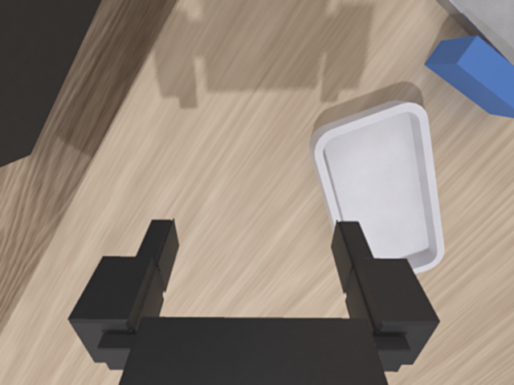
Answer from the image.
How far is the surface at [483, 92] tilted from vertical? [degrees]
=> 0 degrees.
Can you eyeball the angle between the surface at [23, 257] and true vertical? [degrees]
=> 90 degrees.
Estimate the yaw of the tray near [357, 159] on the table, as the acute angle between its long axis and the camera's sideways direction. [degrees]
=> 70 degrees.
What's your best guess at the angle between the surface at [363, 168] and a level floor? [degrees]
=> 0 degrees.
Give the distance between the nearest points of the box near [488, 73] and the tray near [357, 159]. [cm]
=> 3.0 centimetres.
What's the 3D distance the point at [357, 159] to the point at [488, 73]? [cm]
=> 10.4 centimetres.
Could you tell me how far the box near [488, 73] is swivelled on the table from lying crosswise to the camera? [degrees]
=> 30 degrees.
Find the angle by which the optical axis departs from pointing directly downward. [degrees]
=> 22 degrees.
